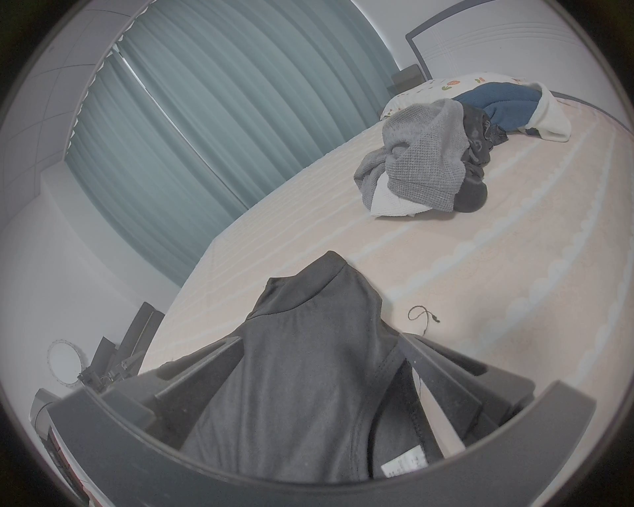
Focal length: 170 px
From this vantage point, how far off is the point at column 321, row 240? (in millimetres) Roughly is fine. Answer in a sentence.
=> The depth of the point at column 321, row 240 is 302mm.
The point at column 196, row 131 and the point at column 289, row 281: which of them is farther from the lens? Answer in a sentence.
=> Of the point at column 196, row 131 and the point at column 289, row 281, the one with the larger depth is the point at column 196, row 131.
Find the depth of the point at column 281, row 186. (in millimetres) Roughly is fine. Answer in a sentence.
=> The distance between the lens and the point at column 281, row 186 is 1003mm.
Who's closer to the camera, the point at column 198, row 321 or the point at column 266, row 180? Answer in a sentence.
=> Weighing the point at column 198, row 321 against the point at column 266, row 180 for camera distance, the nearer is the point at column 198, row 321.
